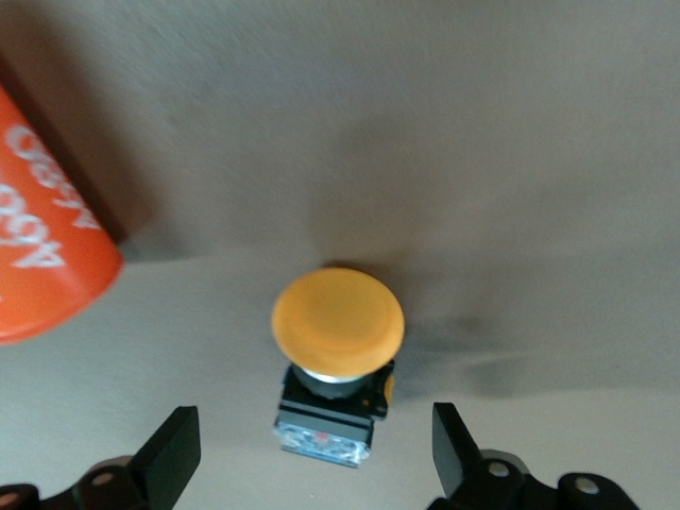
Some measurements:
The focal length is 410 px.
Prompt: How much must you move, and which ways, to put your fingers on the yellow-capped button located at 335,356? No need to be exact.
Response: 0 inches right, 2 inches up, 2 inches back

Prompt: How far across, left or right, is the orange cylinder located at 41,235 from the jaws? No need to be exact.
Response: 3 inches left

